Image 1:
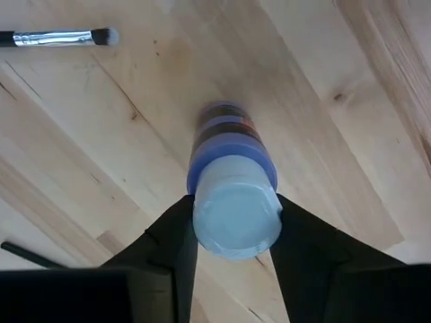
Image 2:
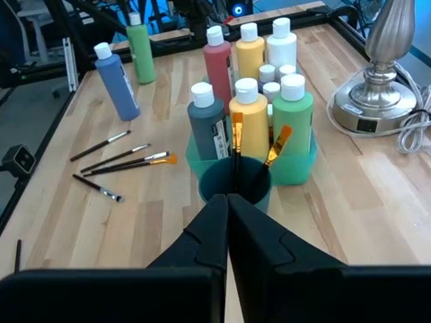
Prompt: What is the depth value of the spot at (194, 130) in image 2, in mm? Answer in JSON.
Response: {"result_mm": 393}

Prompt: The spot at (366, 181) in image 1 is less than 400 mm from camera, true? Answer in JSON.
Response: {"result": true}

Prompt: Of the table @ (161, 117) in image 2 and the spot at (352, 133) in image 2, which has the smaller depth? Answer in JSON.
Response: {"result": "spot at (352, 133) in image 2"}

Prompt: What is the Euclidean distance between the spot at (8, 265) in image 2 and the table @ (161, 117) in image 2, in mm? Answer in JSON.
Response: {"result_mm": 380}

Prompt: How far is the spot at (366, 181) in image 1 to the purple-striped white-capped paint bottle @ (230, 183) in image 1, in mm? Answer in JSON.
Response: {"result_mm": 144}

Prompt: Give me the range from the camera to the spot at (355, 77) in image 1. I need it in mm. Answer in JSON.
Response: {"result_mm": 166}

